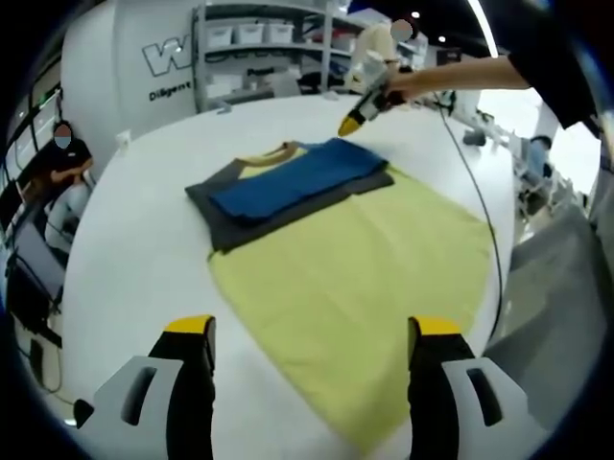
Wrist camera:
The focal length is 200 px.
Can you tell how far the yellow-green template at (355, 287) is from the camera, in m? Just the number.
0.190
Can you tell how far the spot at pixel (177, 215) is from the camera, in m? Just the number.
0.256
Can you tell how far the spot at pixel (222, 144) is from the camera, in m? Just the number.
0.441
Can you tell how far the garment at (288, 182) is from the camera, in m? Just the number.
0.300
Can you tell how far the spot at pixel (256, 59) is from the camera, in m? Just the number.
1.905
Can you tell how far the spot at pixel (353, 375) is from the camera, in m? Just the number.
0.132
